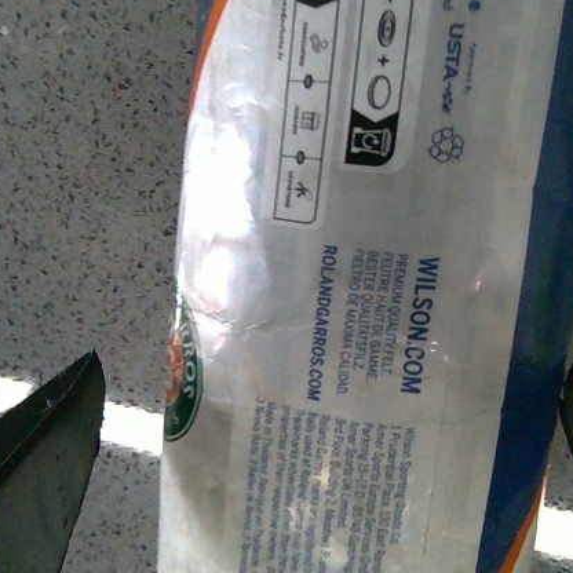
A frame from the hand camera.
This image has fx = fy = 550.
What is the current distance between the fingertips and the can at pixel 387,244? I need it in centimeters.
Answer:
3.5 cm
